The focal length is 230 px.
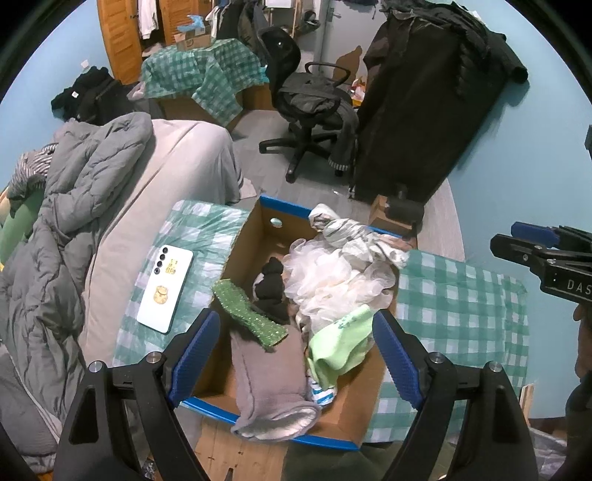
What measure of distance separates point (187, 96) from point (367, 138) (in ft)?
3.91

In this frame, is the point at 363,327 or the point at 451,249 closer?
the point at 363,327

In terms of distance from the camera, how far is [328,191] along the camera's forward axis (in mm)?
1370

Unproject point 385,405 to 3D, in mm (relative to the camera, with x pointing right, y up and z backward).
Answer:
(155, -265, -296)

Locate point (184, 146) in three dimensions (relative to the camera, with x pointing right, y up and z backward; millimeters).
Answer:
(-494, 460, -857)

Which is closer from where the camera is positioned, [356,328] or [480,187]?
[356,328]

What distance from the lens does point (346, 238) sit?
283 mm

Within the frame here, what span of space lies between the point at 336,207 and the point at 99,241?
122.5 centimetres

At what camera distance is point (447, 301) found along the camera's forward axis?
38.5 centimetres

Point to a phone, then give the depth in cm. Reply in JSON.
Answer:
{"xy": [165, 288], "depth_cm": 35.4}

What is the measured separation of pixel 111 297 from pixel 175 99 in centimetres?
142.6

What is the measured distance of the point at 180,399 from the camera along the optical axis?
6.1cm

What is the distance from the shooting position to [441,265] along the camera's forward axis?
16.43 inches

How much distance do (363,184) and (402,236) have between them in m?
0.39

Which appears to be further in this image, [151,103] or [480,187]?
[151,103]

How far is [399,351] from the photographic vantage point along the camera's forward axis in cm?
7.8

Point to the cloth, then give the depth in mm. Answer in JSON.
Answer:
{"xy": [462, 296], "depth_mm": 390}

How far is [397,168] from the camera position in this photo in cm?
102.7

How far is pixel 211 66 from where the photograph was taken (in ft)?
3.11

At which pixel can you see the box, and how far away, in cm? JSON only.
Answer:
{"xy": [239, 236], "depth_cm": 29.8}
